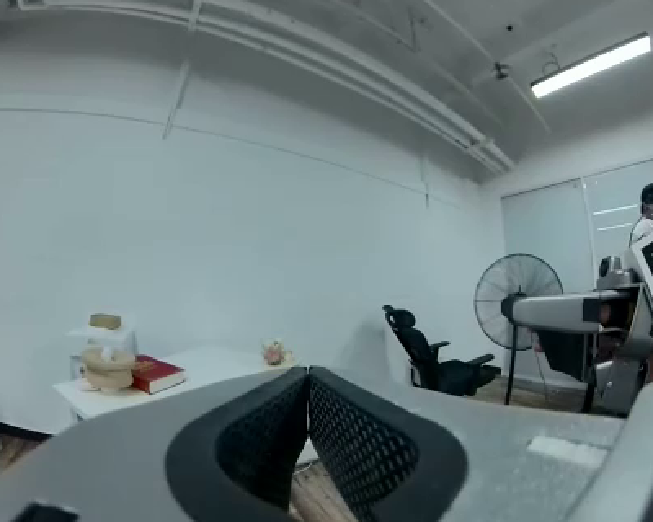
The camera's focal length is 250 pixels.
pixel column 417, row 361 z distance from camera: 1.9 metres
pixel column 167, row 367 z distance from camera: 0.8 metres
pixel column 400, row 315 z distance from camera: 1.9 metres
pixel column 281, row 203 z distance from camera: 1.8 metres
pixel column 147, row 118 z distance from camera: 1.3 metres
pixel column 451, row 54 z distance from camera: 2.2 metres
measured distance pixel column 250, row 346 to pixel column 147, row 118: 1.7 metres
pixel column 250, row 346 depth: 1.6 metres
